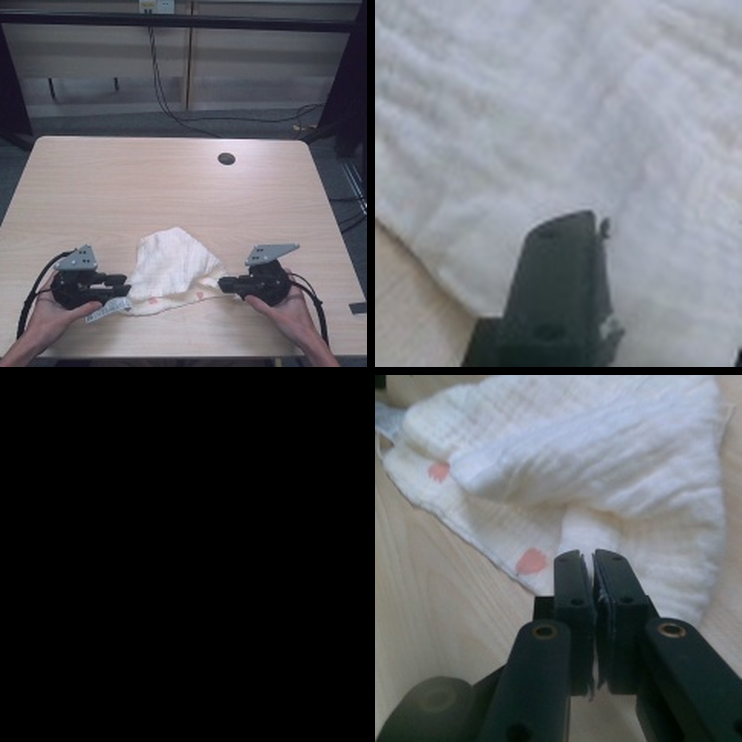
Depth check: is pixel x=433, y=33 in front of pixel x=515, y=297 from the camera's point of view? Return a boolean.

false

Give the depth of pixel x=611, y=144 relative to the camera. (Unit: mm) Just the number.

162

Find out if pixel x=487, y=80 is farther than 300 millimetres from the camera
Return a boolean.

false

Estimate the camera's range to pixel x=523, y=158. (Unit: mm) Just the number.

155

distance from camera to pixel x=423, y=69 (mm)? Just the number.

168

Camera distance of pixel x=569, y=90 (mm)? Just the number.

166

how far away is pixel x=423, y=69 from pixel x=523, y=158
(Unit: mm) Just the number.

32

